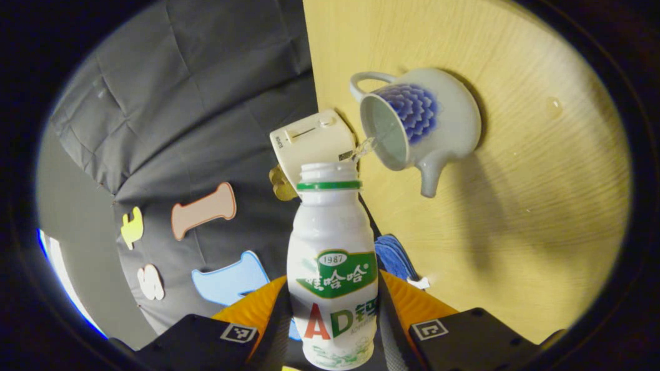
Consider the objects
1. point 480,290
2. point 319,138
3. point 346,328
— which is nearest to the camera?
point 346,328

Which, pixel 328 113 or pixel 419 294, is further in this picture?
pixel 328 113

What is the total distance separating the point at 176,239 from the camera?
0.525m

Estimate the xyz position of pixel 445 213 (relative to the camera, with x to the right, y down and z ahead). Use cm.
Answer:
(12.5, 3.4, 18.8)

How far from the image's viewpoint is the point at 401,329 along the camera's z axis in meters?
0.062

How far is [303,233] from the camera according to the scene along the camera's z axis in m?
0.100

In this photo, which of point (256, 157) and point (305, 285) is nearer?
point (305, 285)

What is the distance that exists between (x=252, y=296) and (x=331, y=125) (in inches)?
12.80

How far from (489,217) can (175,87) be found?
0.952 m

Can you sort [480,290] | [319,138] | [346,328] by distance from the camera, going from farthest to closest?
[319,138], [480,290], [346,328]

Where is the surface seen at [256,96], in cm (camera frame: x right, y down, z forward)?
(-24.6, -34.0, 57.6)

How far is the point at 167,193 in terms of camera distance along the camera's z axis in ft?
1.922

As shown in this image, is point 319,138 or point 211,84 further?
point 211,84

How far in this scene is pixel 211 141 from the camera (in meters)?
0.573

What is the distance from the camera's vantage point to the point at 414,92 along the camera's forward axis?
90 mm

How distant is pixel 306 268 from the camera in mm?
94

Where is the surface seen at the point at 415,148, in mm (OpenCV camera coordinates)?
(45, -22, 97)

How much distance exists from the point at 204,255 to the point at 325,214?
1.997ft

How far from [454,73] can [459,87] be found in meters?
0.022

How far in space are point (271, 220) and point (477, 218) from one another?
50.8 centimetres

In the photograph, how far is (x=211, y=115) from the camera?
55.4cm

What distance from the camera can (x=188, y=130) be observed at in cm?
55.0

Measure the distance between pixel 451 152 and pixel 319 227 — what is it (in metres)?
0.088
